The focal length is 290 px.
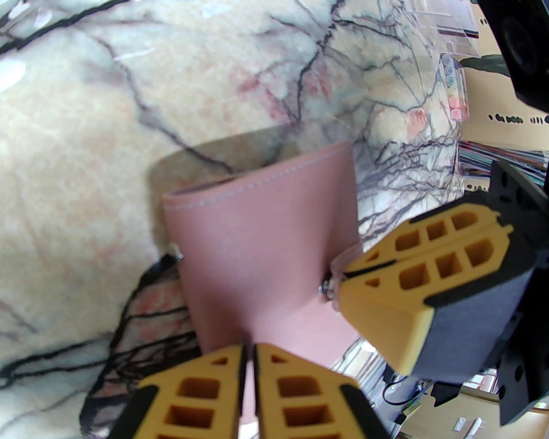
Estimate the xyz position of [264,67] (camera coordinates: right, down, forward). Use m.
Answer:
(-0.003, -0.054, 0.092)

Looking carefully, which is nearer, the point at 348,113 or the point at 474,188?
the point at 348,113

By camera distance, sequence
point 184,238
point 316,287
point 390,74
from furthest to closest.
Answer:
1. point 390,74
2. point 316,287
3. point 184,238

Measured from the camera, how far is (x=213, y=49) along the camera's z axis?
0.077 meters

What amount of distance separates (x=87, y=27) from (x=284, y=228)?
3.26 inches

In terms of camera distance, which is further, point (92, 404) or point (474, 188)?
point (474, 188)

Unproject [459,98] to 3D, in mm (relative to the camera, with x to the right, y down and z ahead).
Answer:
(261, -162, 306)

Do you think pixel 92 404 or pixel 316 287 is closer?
pixel 92 404

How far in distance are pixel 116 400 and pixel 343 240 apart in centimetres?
10.5

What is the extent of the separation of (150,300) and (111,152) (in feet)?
0.143

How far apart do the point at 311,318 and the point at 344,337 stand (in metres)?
0.041

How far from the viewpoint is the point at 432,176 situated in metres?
0.257

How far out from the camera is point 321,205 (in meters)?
0.099

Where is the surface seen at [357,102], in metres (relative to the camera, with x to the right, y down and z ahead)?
(0.044, -0.060, 0.137)

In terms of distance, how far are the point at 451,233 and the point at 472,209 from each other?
0.58 inches

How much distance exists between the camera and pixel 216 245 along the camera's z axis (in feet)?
0.241

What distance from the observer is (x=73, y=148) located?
0.056 m

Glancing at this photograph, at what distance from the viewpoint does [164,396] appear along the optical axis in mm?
56

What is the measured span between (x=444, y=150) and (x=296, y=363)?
0.321m

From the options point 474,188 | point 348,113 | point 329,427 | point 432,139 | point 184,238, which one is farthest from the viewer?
point 474,188

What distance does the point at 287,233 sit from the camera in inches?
3.51

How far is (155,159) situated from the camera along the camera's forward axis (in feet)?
0.237

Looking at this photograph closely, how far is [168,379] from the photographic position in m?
0.064
